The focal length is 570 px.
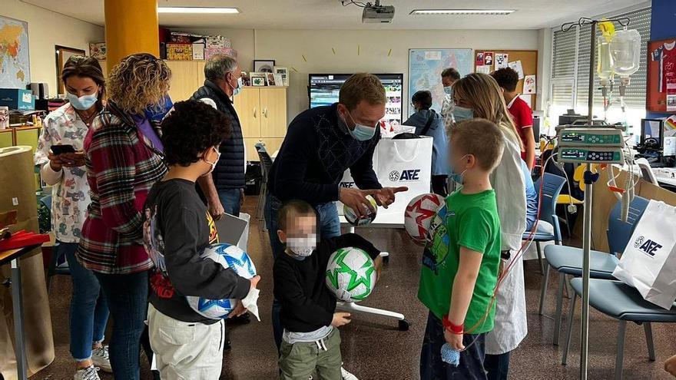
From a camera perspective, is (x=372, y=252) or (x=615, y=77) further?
(x=615, y=77)

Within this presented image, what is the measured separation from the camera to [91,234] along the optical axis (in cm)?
206

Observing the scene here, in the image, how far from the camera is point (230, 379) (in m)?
2.83

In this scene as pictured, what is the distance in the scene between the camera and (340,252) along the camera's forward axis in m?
2.09

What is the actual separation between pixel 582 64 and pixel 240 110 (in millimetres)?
5386

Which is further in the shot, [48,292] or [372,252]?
[48,292]

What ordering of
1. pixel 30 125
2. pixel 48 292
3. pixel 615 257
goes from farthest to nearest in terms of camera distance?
pixel 30 125 → pixel 48 292 → pixel 615 257

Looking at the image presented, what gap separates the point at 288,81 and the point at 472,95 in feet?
26.1

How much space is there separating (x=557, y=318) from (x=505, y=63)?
757cm

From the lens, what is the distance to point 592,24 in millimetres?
2000

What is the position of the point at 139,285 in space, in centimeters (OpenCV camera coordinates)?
(-72, 35, 209)

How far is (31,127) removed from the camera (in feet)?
16.3

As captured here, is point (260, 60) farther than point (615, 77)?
Yes

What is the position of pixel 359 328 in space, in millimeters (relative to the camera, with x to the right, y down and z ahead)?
(128, 840, 3471)

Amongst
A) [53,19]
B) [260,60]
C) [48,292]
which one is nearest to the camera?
[48,292]

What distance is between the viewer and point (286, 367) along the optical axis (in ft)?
7.13

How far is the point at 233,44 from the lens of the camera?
9.91m

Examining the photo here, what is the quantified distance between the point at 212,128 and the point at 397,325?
2226mm

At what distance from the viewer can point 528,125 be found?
447 centimetres

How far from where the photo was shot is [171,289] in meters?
1.72

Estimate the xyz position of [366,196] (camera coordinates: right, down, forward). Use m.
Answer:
(0.12, 0.03, 2.38)

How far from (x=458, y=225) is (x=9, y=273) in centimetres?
204

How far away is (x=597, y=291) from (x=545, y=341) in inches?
26.6
